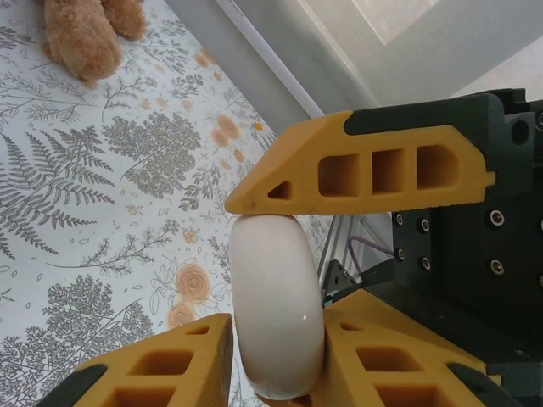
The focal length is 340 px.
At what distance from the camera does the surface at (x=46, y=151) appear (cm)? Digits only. 29.3
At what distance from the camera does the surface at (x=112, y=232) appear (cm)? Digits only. 30.0
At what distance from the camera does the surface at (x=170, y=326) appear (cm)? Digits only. 29.6
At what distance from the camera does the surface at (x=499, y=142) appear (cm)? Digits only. 7.9
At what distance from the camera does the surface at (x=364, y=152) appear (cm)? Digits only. 7.9
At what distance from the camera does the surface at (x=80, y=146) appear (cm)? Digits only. 32.0
